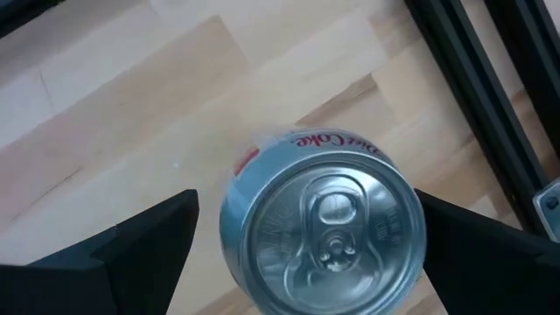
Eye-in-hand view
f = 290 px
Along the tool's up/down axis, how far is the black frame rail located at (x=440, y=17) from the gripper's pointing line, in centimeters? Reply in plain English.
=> Looks like 7.8 centimeters up.
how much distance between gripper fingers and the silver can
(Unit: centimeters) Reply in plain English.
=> It measures 2.7 centimeters.
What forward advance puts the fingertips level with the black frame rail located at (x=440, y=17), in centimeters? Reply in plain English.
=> Roughly 12.2 centimeters ahead of the tips.
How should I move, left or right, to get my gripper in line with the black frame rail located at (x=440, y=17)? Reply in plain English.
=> right
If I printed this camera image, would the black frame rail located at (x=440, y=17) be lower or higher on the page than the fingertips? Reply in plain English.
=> The black frame rail located at (x=440, y=17) is higher in the camera image.
